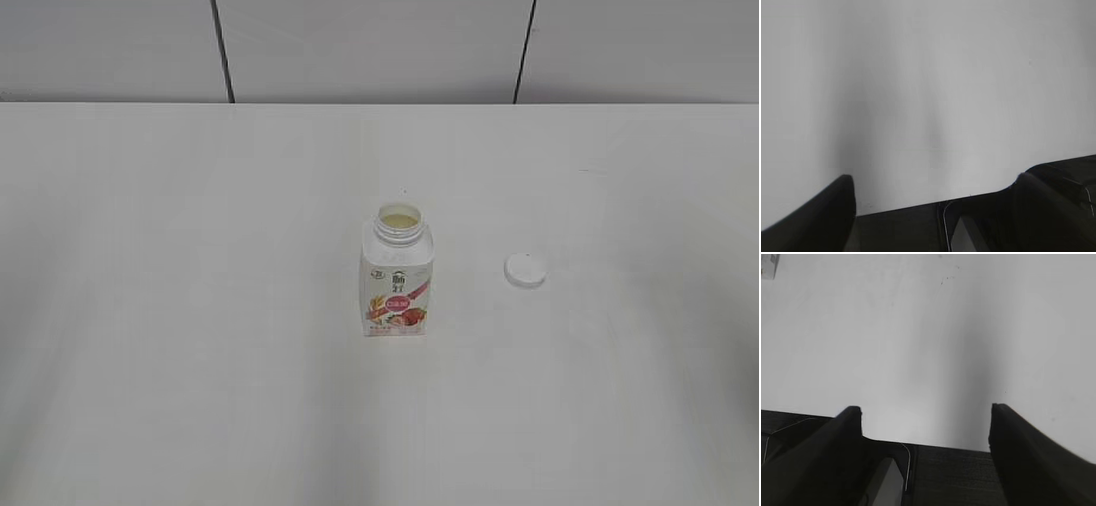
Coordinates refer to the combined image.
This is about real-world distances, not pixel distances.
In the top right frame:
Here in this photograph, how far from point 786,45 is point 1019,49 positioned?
12.93 inches

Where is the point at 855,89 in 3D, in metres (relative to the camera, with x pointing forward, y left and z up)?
(0.358, 0.102, 0.038)

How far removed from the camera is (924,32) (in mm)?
367

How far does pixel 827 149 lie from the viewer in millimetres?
349

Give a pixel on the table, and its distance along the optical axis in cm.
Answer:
(902, 178), 34.3 cm

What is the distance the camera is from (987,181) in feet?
1.11

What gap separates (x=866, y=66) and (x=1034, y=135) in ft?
0.82

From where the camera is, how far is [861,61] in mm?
363

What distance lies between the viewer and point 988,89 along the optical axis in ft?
1.16

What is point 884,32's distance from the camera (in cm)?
36.8

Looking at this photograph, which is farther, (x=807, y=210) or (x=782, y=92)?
(x=782, y=92)

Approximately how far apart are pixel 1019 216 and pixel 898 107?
260 mm

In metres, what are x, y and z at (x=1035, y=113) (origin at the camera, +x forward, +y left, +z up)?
(0.349, -0.144, 0.006)

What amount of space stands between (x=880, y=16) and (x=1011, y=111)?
0.23m

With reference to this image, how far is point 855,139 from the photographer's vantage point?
350 mm

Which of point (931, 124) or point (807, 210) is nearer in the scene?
point (807, 210)

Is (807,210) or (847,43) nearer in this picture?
(807,210)

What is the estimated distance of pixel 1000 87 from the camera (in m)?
0.35
